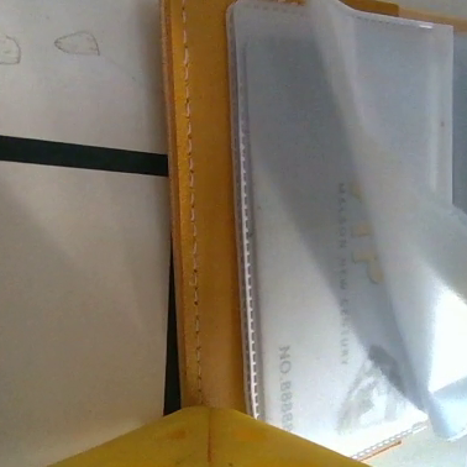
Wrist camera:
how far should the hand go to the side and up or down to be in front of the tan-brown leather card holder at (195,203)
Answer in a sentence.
Move the gripper 0.002 meters to the left and 0.042 meters up.
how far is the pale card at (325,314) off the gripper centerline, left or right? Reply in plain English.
Roughly 0.024 meters to the right for the pale card at (325,314).
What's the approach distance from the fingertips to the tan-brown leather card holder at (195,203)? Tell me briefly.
About 0.013 meters.
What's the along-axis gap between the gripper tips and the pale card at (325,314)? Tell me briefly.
0.016 meters along the approach axis.
